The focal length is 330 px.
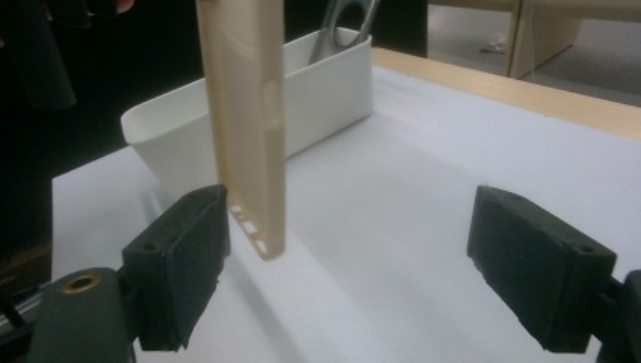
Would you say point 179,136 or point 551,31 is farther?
point 551,31

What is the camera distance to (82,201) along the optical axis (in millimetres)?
404

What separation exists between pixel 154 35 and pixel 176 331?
78.0 cm

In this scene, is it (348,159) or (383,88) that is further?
(383,88)

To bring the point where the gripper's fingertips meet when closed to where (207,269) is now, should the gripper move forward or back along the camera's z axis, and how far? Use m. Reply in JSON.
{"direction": "back", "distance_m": 0.030}

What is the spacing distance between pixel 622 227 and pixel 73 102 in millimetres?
387

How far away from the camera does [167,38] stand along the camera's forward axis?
2.320ft

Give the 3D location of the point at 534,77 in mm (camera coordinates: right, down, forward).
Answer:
(1127, -544, 1715)

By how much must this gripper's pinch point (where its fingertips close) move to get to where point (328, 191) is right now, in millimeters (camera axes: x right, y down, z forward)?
(0, 3, 215)

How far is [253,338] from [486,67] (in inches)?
82.73

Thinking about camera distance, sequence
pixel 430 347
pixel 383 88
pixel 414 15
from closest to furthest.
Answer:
pixel 430 347 → pixel 383 88 → pixel 414 15

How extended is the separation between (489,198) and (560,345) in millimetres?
35

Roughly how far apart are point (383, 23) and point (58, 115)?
3.694 feet

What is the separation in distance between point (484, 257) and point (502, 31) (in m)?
2.66

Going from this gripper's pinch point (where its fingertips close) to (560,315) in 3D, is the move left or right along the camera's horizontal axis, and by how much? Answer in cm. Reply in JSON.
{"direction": "right", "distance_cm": 3.8}

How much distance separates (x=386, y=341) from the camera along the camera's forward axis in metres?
0.21

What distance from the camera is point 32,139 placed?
847 millimetres

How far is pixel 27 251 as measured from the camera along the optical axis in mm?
1177

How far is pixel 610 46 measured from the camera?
1793 millimetres

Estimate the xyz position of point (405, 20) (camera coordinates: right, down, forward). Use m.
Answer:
(0.365, -0.684, 1.391)

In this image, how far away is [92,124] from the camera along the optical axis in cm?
76.0

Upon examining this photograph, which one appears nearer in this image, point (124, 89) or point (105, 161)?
point (105, 161)

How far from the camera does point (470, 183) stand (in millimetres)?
297

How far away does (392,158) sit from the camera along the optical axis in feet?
1.14

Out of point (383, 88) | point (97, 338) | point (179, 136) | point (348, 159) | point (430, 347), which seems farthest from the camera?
point (383, 88)

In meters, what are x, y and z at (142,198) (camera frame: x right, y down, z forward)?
(-0.207, 0.021, 0.382)

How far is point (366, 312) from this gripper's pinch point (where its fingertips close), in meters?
0.14
